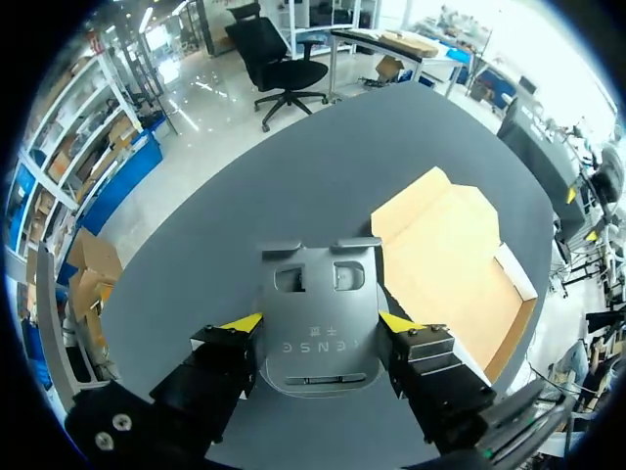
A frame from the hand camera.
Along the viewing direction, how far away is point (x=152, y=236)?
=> approximately 11.8 in
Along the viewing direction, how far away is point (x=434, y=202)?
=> approximately 11.0 in
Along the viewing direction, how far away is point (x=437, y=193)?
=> approximately 11.3 in
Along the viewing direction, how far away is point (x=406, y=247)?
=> approximately 9.8 in
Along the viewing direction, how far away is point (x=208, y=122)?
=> approximately 60.5 in
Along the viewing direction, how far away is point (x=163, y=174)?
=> approximately 51.5 in
